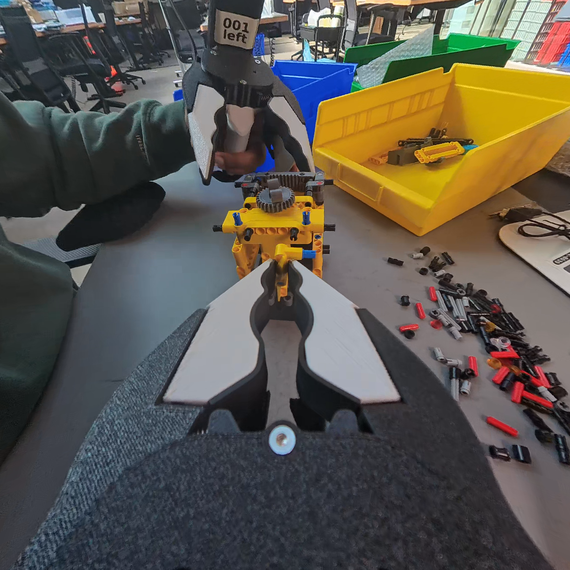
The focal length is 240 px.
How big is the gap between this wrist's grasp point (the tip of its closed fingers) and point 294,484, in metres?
0.119

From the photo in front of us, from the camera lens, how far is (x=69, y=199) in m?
0.314

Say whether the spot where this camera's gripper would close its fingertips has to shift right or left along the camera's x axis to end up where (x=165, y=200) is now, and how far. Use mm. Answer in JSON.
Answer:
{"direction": "left", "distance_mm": 194}

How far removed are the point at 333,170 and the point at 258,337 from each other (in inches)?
12.61

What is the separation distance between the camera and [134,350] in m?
0.222

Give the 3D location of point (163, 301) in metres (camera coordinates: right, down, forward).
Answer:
(-0.131, 0.018, 0.256)

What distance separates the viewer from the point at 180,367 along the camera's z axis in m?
0.071

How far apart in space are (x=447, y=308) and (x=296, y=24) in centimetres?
563.2

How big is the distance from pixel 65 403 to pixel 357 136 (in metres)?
0.480

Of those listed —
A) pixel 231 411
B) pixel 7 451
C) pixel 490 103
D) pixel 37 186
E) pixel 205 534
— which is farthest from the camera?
pixel 490 103

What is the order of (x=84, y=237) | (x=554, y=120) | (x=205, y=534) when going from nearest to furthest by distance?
(x=205, y=534)
(x=554, y=120)
(x=84, y=237)

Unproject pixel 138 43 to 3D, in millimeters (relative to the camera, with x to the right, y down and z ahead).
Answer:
(-2726, -4497, 4458)

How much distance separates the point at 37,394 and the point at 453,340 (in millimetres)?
352

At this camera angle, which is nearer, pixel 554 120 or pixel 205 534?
pixel 205 534

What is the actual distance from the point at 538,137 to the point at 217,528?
1.346ft

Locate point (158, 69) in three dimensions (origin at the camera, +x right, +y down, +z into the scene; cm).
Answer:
(-243.9, -416.9, 462.8)

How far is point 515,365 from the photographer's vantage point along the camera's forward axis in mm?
182

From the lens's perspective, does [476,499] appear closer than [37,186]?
Yes

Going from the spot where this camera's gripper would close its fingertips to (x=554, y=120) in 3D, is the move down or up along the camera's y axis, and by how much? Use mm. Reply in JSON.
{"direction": "up", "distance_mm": 155}

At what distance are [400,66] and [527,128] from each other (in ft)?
1.163

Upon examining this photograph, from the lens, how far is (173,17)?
2.769 meters

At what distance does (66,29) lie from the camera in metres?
2.598

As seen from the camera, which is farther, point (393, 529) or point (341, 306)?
point (341, 306)

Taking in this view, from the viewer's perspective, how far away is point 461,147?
38.6 centimetres

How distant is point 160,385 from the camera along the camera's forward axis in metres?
0.066

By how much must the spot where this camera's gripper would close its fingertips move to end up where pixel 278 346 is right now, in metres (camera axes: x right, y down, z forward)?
(-0.006, 0.069, 0.060)

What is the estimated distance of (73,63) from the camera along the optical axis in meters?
2.712
